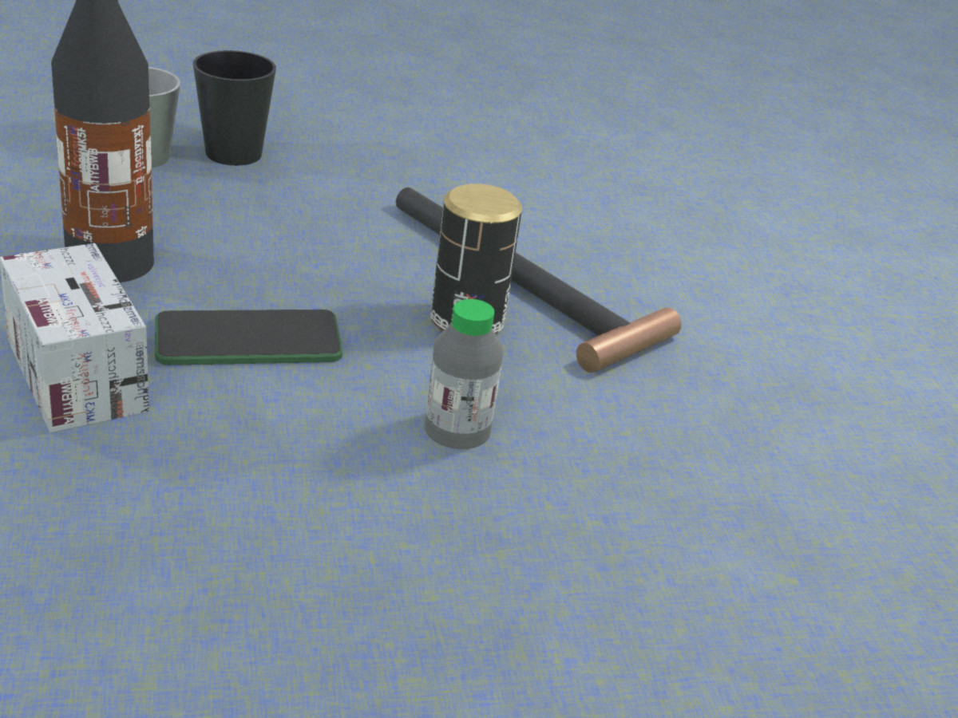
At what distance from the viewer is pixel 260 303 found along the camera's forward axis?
1073mm

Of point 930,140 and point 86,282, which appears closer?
point 86,282

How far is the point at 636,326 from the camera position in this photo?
106.6 centimetres

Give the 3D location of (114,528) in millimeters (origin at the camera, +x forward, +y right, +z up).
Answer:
(817, -243, -113)

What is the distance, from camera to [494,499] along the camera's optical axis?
89.0 cm

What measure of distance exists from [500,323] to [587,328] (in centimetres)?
8.2

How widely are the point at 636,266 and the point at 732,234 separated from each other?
148 millimetres

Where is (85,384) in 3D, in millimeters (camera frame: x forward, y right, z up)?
(884, -284, -18)

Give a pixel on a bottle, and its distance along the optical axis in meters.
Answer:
[464, 378], 0.898 meters

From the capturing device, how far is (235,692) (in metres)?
0.715

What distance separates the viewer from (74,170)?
1014 mm

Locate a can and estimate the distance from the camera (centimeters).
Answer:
[476, 250], 101.1 centimeters

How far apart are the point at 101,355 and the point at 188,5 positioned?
0.960 m

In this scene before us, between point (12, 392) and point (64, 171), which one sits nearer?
point (12, 392)

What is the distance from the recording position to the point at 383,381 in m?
0.997

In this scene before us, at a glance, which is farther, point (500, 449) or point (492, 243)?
point (492, 243)

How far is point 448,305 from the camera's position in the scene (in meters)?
1.048

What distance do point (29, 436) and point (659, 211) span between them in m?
0.716

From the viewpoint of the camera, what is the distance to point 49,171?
4.044ft
